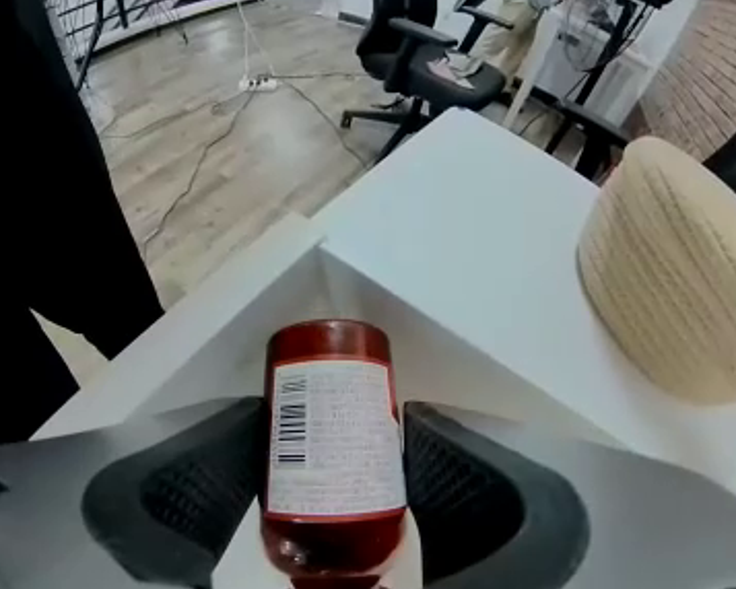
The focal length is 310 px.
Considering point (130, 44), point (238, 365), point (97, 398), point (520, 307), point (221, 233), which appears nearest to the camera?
point (97, 398)

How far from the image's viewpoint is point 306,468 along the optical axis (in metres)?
0.082

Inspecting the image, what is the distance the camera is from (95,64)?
1499 mm

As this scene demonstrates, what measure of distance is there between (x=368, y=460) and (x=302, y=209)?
1.173 meters

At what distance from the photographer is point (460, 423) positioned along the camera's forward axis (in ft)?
0.271

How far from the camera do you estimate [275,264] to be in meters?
0.115

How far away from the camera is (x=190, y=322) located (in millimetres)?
98

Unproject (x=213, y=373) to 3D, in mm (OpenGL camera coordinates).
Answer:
(-56, -30, -105)

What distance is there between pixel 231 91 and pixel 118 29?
1722mm

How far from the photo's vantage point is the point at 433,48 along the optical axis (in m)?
1.001

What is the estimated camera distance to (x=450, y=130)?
0.948 ft

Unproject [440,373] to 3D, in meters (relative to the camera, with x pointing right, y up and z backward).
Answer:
(0.032, -0.035, -0.137)

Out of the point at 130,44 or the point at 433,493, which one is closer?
the point at 433,493

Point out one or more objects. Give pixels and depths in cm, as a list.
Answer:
- open white cardboard box (287,303): 12.4 cm

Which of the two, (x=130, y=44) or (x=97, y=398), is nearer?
(x=97, y=398)

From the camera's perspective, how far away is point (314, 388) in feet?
0.300

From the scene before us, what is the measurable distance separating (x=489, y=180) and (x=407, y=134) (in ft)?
4.390

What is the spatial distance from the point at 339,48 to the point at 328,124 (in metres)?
1.150
